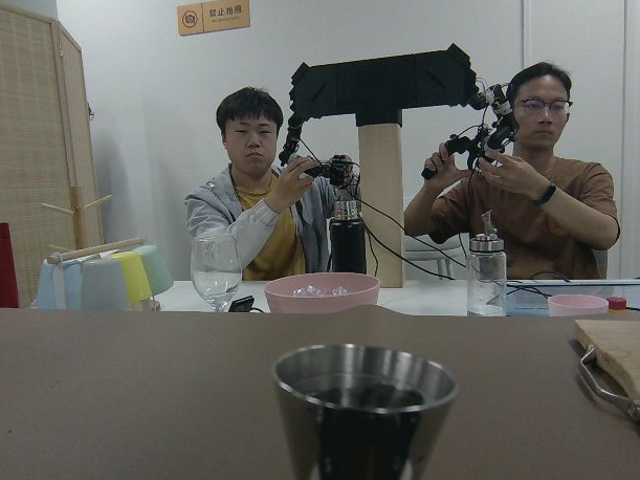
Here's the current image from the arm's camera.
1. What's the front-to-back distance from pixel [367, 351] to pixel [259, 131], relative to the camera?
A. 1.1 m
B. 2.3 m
A
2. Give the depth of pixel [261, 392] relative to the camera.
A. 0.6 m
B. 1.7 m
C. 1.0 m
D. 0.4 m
D
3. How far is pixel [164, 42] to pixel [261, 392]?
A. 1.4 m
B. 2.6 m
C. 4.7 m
B
